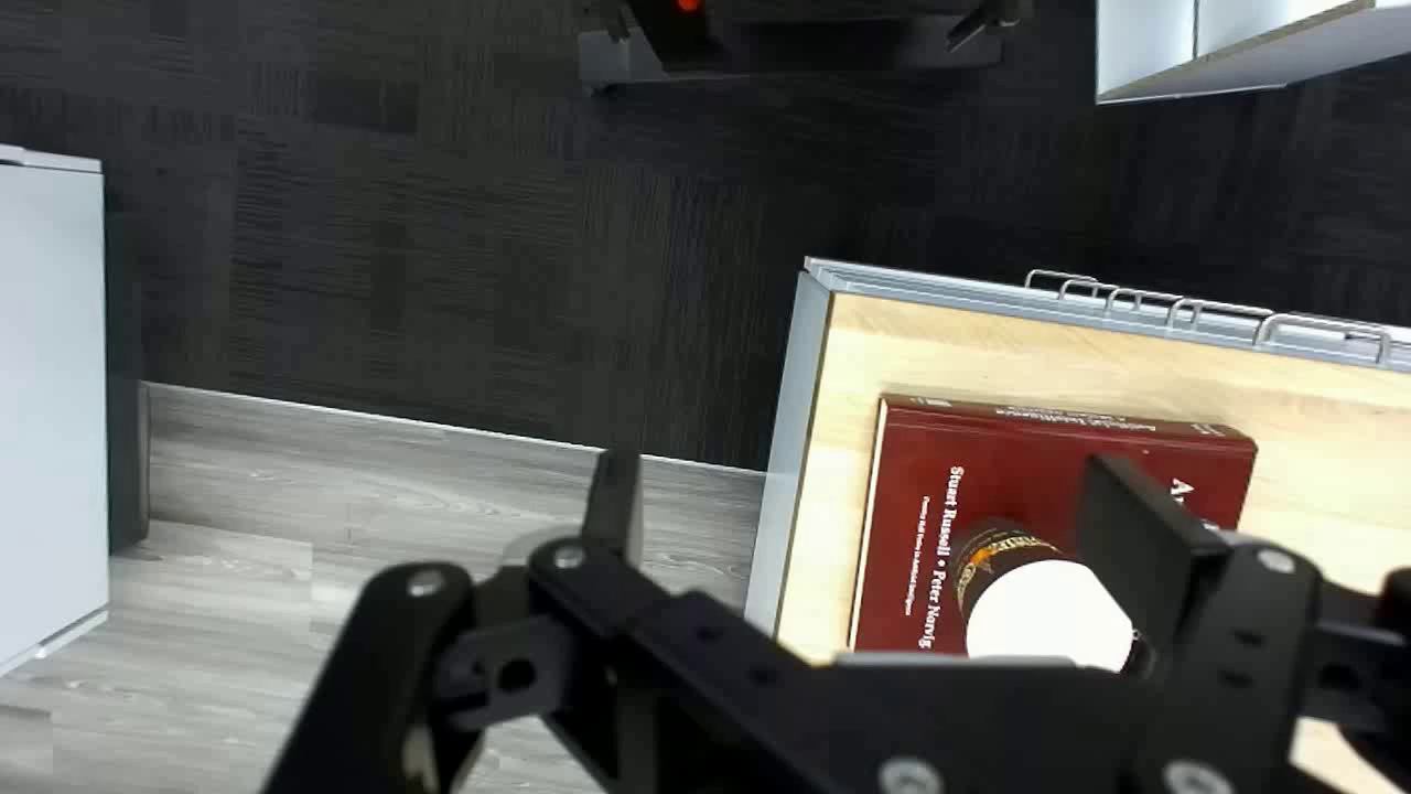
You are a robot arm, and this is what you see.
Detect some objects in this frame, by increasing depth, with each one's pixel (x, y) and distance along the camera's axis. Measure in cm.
1. dark red book: [940, 468], 54.0 cm
2. white cabinet: [54, 523], 138.5 cm

